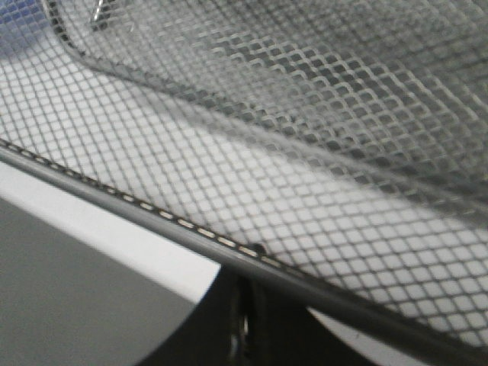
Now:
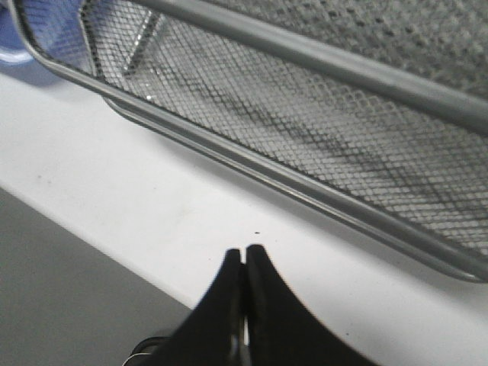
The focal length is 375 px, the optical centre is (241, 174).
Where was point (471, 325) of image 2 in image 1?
out of view
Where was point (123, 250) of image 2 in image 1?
[116, 237]
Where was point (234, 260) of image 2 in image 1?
on the gripper
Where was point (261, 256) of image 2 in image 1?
on the gripper
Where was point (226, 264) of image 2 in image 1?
on the gripper
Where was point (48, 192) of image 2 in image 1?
[26, 181]
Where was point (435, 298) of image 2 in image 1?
out of view
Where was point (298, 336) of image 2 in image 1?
on the gripper
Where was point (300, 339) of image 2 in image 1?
on the gripper
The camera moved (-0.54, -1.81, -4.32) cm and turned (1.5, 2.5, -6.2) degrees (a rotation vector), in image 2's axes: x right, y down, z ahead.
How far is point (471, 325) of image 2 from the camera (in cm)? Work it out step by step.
In image 1: out of view, so can't triangulate
Depth by eye ≈ 20.0 cm
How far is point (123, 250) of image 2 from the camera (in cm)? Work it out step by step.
In image 1: (116, 237)
Lens distortion: small
With the camera's turn undone = (116, 237) rotated by (-1.5, -2.5, 6.2) degrees = (90, 233)
Parallax in x = 90 − 123 = -33 px
Pixels from centre = 90 − 241 = -151 px
Depth = (focal length × move right − pixels from centre × move ahead) ÷ parallax = (375 × (-0.54) − (-151) × (-4.32)) ÷ (-33) = (-202.5 − 652.32) ÷ (-33) = -854.82 ÷ (-33) = 25.9 cm
